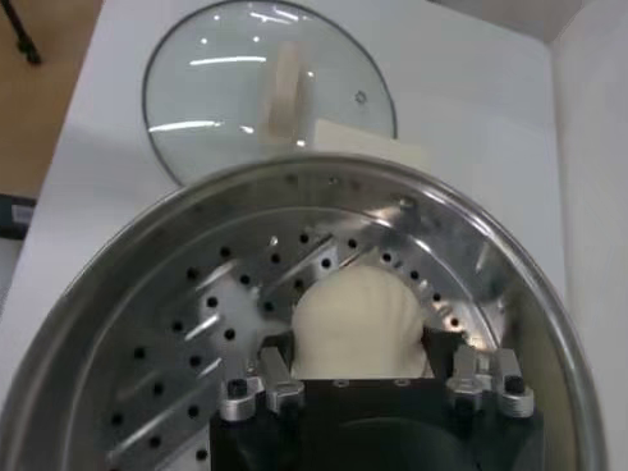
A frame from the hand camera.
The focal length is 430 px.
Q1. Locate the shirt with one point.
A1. not found

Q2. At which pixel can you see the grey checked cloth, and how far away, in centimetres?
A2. not in this picture

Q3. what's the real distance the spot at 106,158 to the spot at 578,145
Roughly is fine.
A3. about 57 cm

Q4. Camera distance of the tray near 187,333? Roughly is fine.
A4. about 26 cm

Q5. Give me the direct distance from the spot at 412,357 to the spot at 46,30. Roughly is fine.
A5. about 147 cm

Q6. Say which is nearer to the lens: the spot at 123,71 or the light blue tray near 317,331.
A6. not in the image

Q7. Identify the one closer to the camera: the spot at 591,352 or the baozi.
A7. the baozi

